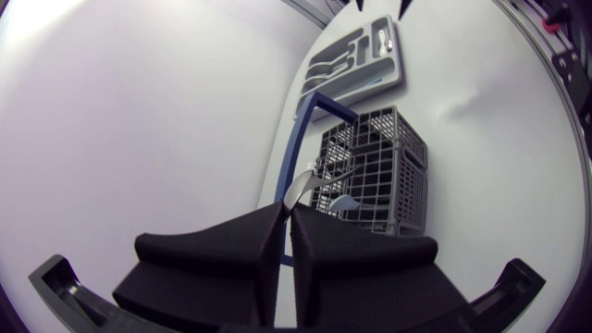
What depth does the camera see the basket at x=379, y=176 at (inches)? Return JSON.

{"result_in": 8.9}

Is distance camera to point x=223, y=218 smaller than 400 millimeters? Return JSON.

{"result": false}

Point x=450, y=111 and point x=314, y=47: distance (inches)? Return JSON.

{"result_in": 30.4}

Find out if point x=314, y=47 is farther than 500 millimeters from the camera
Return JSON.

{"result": true}

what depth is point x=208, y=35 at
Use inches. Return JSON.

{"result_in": 31.1}

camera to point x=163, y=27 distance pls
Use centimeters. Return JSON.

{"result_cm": 66.8}

